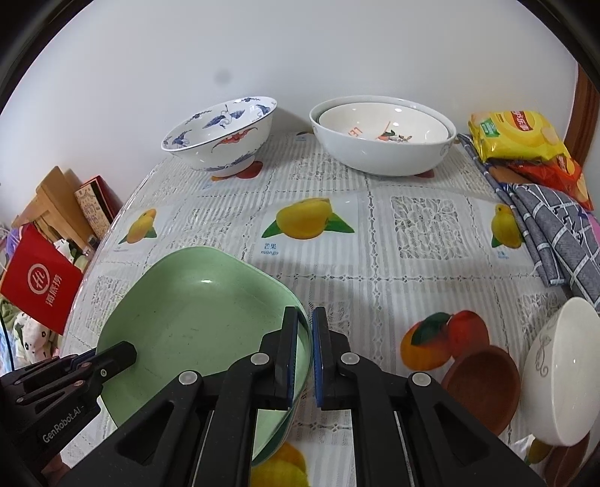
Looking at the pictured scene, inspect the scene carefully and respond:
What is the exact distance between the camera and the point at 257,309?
0.497ft

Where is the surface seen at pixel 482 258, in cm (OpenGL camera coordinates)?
(18.0, -0.3, -18.4)

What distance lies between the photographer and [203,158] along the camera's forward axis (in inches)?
9.95

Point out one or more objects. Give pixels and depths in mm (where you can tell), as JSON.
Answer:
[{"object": "smaller patterned bowl", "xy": [383, 126], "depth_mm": 317}, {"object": "large white bowl", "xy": [379, 150], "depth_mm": 210}, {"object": "blue-and-white bowl", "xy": [221, 131]}, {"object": "brown dish", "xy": [484, 386]}]

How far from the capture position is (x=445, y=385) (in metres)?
0.108

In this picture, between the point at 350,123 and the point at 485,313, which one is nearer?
the point at 485,313

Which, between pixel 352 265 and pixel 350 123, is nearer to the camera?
pixel 352 265

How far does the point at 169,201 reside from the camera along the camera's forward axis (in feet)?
0.995

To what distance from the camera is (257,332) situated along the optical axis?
143 millimetres

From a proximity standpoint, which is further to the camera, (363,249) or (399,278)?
(363,249)

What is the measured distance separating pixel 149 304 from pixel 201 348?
0.061 meters

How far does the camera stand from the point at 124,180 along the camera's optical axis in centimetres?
48.0

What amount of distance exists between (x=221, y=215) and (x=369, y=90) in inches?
12.36

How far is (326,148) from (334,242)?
0.415 feet

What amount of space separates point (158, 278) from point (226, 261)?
0.062m

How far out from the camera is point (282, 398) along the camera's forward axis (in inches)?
2.45

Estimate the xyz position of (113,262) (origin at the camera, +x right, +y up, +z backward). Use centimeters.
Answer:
(-27.5, -1.0, -24.8)

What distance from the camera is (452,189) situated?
0.810ft
